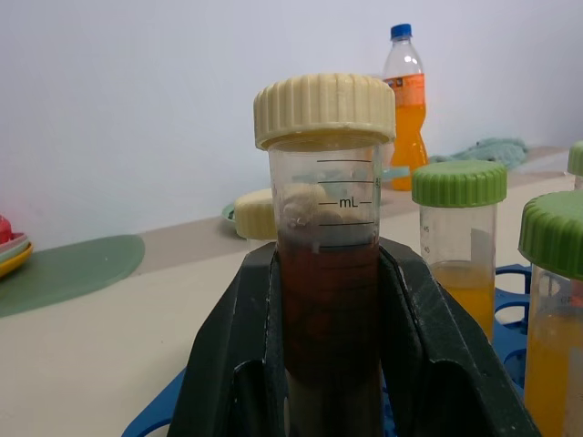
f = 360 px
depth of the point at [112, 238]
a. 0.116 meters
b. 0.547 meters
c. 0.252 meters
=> b. 0.547 meters
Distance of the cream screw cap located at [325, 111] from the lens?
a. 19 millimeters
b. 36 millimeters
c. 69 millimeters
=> c. 69 millimeters
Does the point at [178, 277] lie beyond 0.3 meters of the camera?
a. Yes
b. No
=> a. Yes
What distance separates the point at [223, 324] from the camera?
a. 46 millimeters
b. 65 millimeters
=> b. 65 millimeters
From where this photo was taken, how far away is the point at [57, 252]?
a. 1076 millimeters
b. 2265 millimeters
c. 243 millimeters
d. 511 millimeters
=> d. 511 millimeters
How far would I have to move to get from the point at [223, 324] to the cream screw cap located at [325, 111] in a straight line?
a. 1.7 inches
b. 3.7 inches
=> a. 1.7 inches
